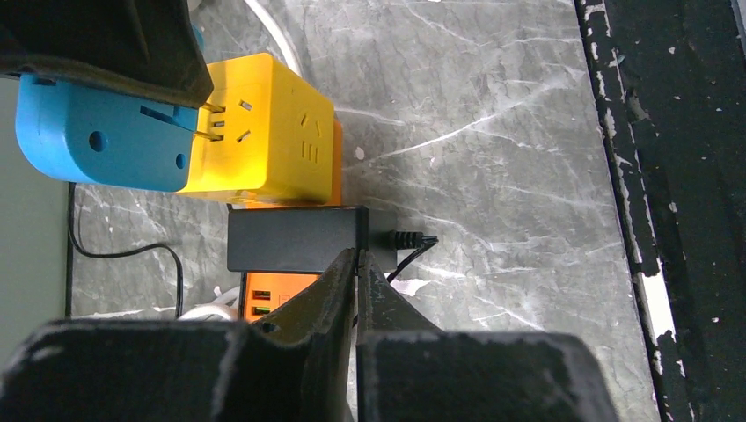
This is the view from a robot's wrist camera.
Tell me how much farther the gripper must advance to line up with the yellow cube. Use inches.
roughly 1.4 in
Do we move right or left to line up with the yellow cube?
left
